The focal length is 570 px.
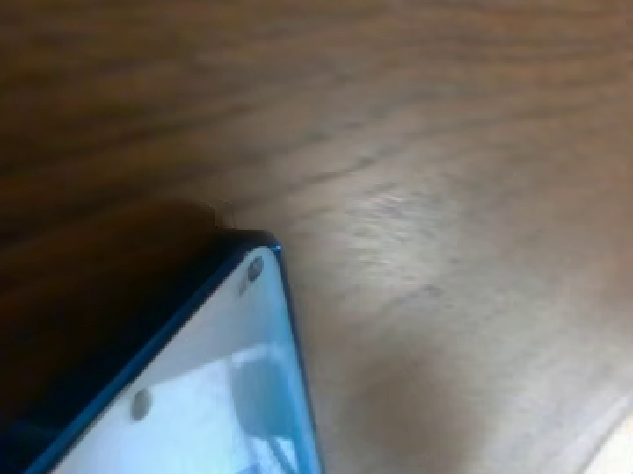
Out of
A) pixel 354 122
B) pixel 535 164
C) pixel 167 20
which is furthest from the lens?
pixel 535 164

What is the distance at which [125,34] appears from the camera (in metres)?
0.080

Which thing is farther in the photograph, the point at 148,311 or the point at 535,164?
the point at 535,164

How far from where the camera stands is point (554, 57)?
13.6 cm

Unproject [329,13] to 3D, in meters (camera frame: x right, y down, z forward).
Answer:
(0.003, -0.037, 0.097)

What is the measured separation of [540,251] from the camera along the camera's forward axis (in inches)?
6.33

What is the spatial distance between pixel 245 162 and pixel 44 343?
3.9 cm

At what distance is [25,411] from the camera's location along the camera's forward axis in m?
0.087

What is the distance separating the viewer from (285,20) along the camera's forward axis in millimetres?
92

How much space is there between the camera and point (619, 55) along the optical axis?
154mm

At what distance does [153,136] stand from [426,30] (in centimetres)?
5.6

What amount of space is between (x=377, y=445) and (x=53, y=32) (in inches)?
4.43

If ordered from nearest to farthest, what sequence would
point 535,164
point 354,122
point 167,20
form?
point 167,20 → point 354,122 → point 535,164

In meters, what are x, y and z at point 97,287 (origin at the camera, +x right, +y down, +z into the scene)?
(-0.031, 0.007, 0.088)

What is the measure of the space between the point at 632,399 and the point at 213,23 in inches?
10.67

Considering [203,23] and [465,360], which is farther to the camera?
[465,360]

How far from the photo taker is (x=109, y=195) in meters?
0.085

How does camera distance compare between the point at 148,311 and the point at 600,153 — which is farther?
the point at 600,153

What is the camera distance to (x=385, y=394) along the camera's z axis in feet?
0.453

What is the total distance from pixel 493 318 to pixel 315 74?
92 millimetres

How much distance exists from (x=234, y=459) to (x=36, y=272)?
46 millimetres

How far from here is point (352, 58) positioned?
0.334 ft

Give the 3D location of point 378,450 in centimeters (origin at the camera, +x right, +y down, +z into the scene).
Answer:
(1.6, 5.5, 14.4)
